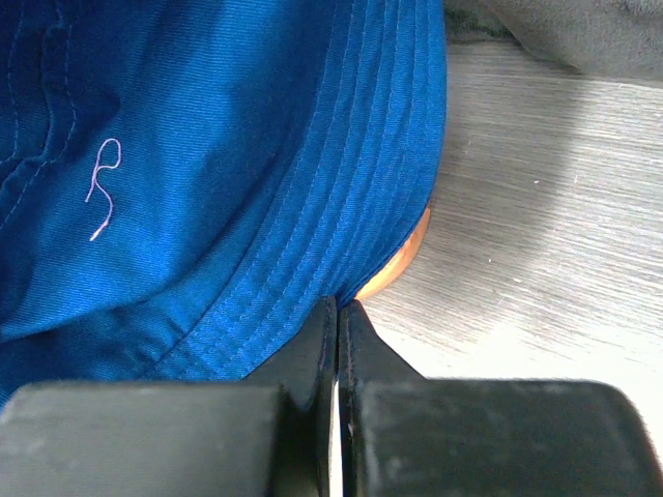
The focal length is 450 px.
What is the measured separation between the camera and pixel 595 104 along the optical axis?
0.881 ft

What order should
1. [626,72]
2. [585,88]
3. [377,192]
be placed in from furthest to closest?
[585,88]
[626,72]
[377,192]

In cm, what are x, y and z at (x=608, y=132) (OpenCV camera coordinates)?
(16.7, -7.0, 26.3)

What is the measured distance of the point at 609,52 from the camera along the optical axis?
22.1 cm

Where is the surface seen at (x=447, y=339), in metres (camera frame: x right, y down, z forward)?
(0.080, 0.063, 0.307)

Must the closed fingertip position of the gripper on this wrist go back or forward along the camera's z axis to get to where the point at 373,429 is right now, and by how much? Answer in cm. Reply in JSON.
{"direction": "back", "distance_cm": 11.6}

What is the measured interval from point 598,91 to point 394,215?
0.202 m

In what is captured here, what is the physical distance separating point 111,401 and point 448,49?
345mm

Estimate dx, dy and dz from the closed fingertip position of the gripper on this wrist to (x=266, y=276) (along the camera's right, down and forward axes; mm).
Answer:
(-24, -10, 4)

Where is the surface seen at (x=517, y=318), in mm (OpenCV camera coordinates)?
(120, 45, 283)

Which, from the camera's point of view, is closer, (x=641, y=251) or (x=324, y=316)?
(x=324, y=316)

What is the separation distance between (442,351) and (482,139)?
149 millimetres

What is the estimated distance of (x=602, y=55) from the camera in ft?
0.739

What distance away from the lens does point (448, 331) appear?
30.7cm

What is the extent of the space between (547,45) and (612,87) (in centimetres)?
5.7

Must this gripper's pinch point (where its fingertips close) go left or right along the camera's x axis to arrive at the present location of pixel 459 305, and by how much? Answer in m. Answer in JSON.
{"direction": "right", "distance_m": 0.086}

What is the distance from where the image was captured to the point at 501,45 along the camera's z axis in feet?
0.994

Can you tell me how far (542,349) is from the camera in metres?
0.273

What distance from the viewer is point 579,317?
10.39 inches

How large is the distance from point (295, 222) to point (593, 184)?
0.207 m

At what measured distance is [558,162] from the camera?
0.278 meters

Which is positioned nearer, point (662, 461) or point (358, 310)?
point (358, 310)

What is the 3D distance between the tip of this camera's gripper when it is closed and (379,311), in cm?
19.3

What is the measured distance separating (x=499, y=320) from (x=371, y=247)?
174 millimetres

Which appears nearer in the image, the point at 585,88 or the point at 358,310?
the point at 358,310

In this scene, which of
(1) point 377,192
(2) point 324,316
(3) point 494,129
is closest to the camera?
(2) point 324,316

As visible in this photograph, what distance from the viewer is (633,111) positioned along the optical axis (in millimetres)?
257
